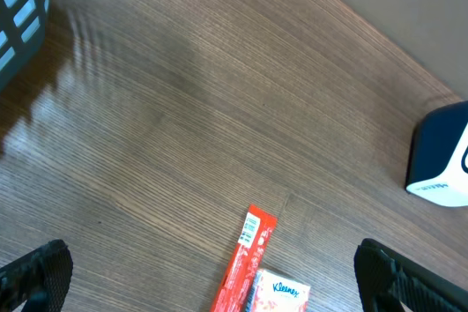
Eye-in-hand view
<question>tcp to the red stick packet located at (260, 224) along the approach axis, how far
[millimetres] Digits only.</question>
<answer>169</answer>
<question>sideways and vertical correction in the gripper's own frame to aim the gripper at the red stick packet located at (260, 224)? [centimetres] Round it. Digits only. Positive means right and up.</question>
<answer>[5, -13]</answer>
